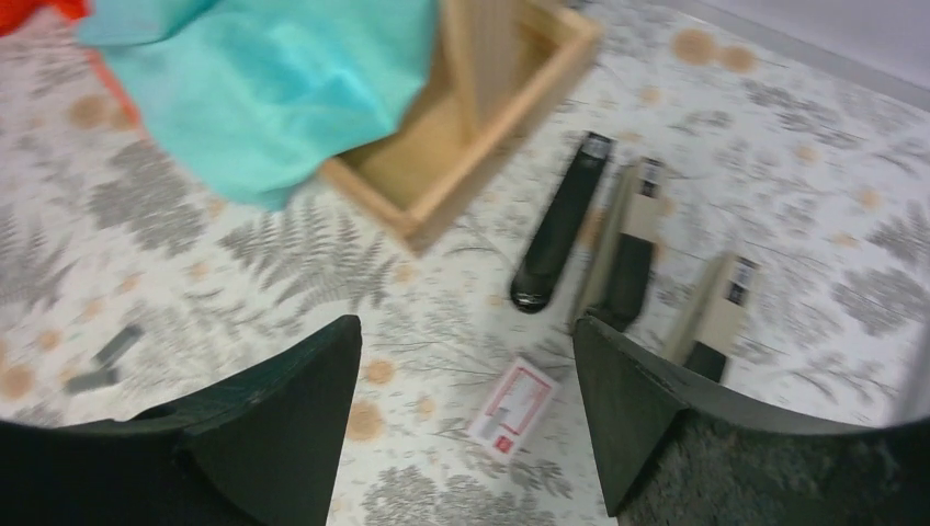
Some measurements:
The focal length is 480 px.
> For the white-and-red box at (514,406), what's the left/right correction for the gripper, in cm?
3.4 cm right.
> How much further along its pointing direction must the tool tip go to reach the level of the white-and-red box, in cm?
6.4 cm.
